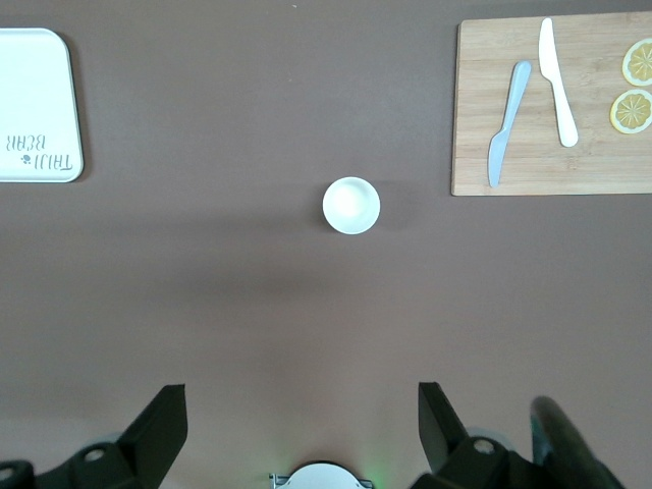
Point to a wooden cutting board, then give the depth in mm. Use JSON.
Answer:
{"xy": [480, 153], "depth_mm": 574}

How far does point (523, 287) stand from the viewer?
0.624 meters

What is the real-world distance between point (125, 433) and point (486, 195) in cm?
57.0

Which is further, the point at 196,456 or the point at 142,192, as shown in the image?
the point at 196,456

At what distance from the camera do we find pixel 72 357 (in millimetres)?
699

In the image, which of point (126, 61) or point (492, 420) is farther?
point (492, 420)

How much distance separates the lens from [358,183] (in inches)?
21.78

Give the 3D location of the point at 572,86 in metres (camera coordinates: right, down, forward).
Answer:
(0.343, -0.226, 0.550)

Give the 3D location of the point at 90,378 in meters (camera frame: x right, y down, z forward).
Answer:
(-0.431, 0.240, 0.707)

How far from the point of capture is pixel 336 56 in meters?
0.566

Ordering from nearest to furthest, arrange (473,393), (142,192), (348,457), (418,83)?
(418,83) → (142,192) → (473,393) → (348,457)

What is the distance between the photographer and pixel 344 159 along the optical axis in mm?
598

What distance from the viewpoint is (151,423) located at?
0.395 ft

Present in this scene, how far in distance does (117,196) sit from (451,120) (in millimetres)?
533

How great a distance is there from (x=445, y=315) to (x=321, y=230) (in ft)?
0.803

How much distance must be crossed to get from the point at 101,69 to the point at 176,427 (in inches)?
24.67

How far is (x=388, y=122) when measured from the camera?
1.911 ft

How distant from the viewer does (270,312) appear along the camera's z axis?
2.157ft
